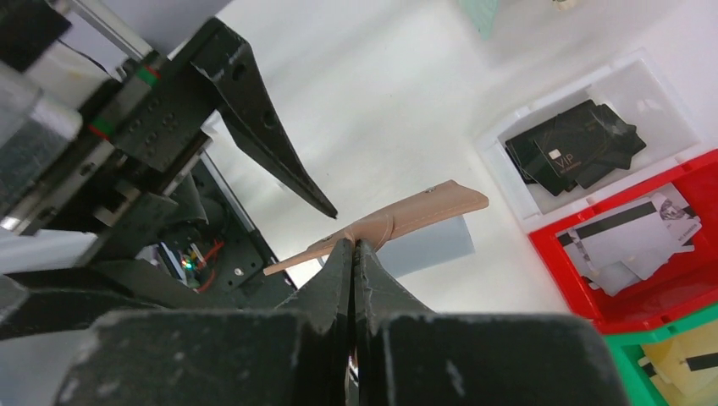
<question>How wide must the gripper open to fit around the shallow white plastic bin at (x=626, y=85)? (in centimeters)</question>
<answer>11.7 cm.</answer>
